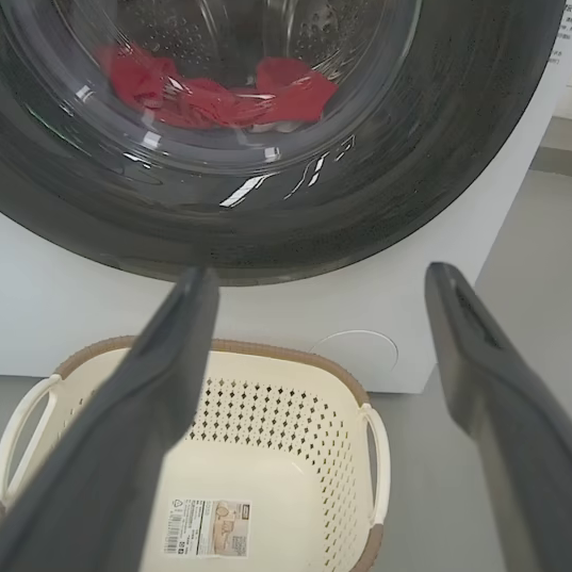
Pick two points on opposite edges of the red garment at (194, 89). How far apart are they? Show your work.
Physical size ≈ 20.8 cm
Endpoints: (110, 83), (327, 100)
Size in pixels = √((327 - 110)² + (100 - 83)²) = 218 px
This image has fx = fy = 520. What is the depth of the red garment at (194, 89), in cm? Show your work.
Distance from the camera = focal length · physical size / size in pixels = 520 · 20.8 / 218 = 49.6 cm
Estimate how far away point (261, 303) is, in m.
0.594
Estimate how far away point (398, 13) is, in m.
0.425
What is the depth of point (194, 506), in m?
0.543
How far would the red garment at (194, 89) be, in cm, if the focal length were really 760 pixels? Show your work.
Distance from the camera = focal length · physical size / size in pixels = 760 · 20.8 / 218 = 72.5 cm
